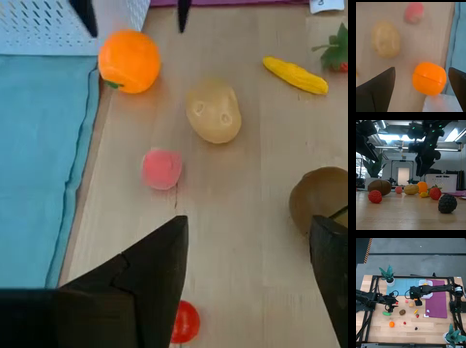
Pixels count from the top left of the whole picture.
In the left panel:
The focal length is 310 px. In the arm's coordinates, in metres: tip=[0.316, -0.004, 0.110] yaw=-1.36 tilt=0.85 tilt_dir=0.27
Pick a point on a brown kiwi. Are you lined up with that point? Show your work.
Brown kiwi: pixel (338, 204)
Spot straight below the gripper: (243, 287)
Error right in the picture ≈ 0.059 m
Error up in the picture ≈ 0.040 m
Picture right, in the arm's axes = (cos(yaw), sin(yaw)) = (cos(-1.36), sin(-1.36)) = (0.209, -0.978)
Picture up, in the arm's axes = (-sin(yaw), cos(yaw)) = (0.978, 0.209)
Move = error right · picture right + error up · picture up = 0.059 · (0.209, -0.978) + 0.040 · (0.978, 0.209) = (0.051, -0.049) m
Target = tip + move = (0.316, -0.004) + (0.051, -0.049) = (0.367, -0.053) m
Length of the move = √(0.051² + (-0.049)²) = 0.071 m
Lined up (within 0.02 m)? 0.071 ≥ 0.02, so no
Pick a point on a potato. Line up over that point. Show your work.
Potato: pixel (213, 111)
Spot straight below the gripper: (243, 287)
Error right in the picture ≈ -0.018 m
Error up in the picture ≈ 0.121 m
Picture right, in the arm's axes = (cos(yaw), sin(yaw)) = (cos(-1.36), sin(-1.36)) = (0.209, -0.978)
Picture up, in the arm's axes = (-sin(yaw), cos(yaw)) = (0.978, 0.209)
Move = error right · picture right + error up · picture up = -0.018 · (0.209, -0.978) + 0.121 · (0.978, 0.209) = (0.115, 0.043) m
Target = tip + move = (0.316, -0.004) + (0.115, 0.043) = (0.431, 0.039) m
Length of the move = √(0.115² + 0.043²) = 0.123 m
Lined up to begin with (within 0.02 m)? 0.123 ≥ 0.02, so no
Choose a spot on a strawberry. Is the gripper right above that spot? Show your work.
Strawberry: pixel (343, 52)
Spot straight below the gripper: (243, 287)
Error right in the picture ≈ 0.092 m
Error up in the picture ≈ 0.182 m
Picture right, in the arm's axes = (cos(yaw), sin(yaw)) = (cos(-1.36), sin(-1.36)) = (0.209, -0.978)
Picture up, in the arm's axes = (-sin(yaw), cos(yaw)) = (0.978, 0.209)
Move = error right · picture right + error up · picture up = 0.092 · (0.209, -0.978) + 0.182 · (0.978, 0.209) = (0.197, -0.052) m
Target = tip + move = (0.316, -0.004) + (0.197, -0.052) = (0.513, -0.056) m
Length of the move = √(0.197² + (-0.052)²) = 0.204 m
Lined up (within 0.02 m)? 0.204 ≥ 0.02, so no
